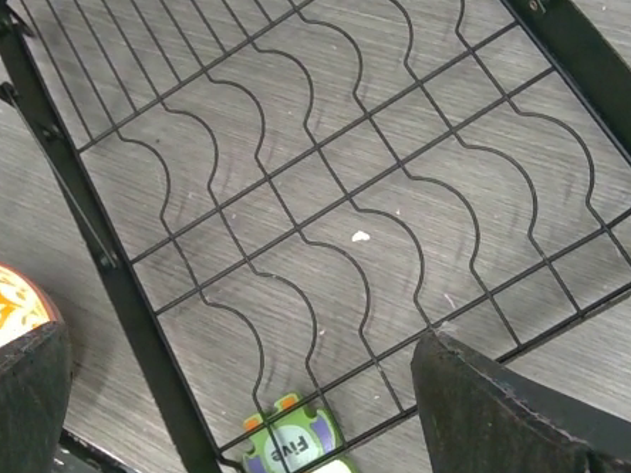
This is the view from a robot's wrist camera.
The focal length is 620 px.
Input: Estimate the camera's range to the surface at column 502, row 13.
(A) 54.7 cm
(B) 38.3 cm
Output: B
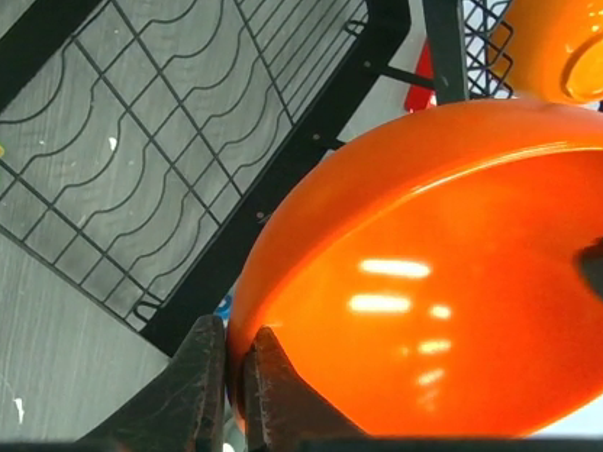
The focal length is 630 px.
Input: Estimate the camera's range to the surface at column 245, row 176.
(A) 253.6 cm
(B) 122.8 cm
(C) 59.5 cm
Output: C
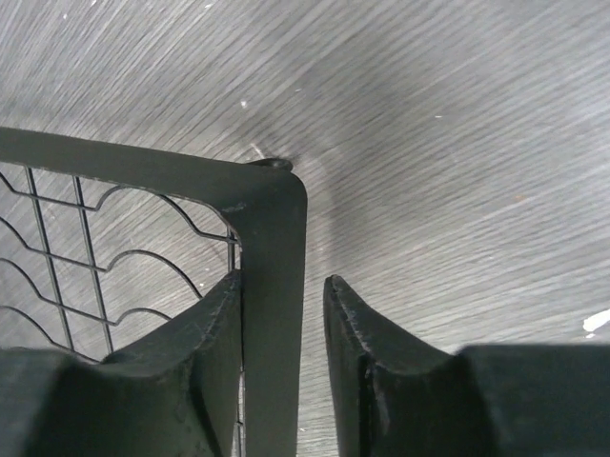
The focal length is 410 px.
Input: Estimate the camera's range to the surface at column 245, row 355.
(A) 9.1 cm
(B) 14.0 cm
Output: B
